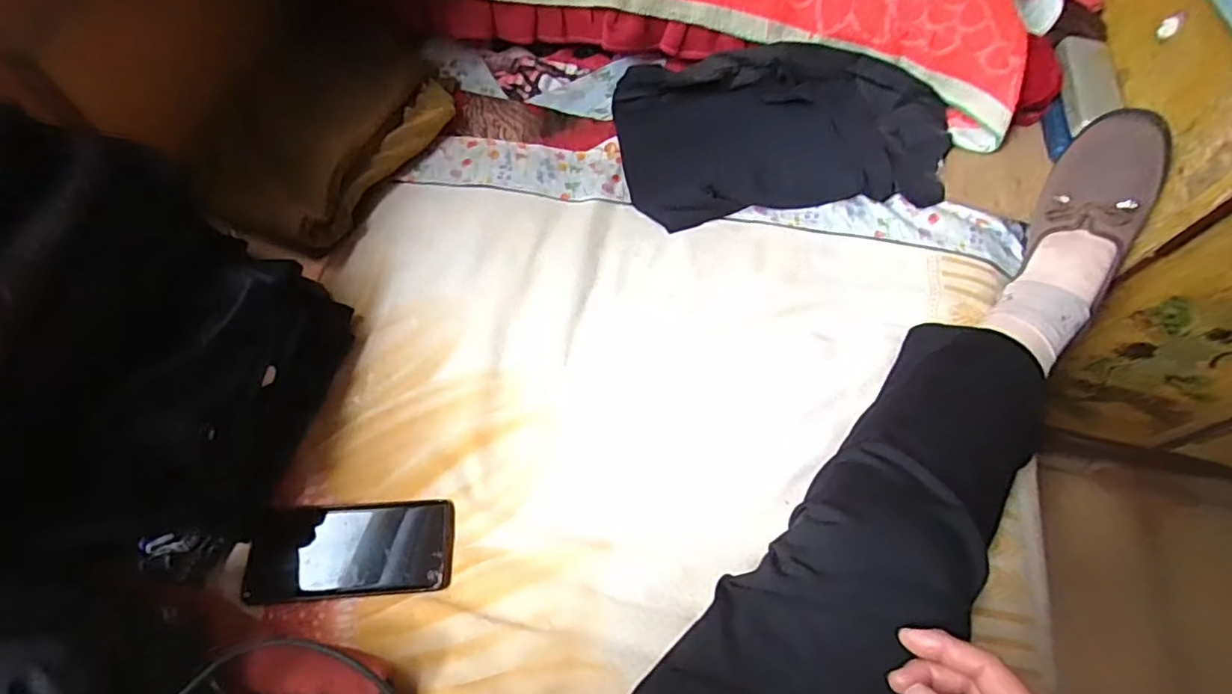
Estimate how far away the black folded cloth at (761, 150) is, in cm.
70.1
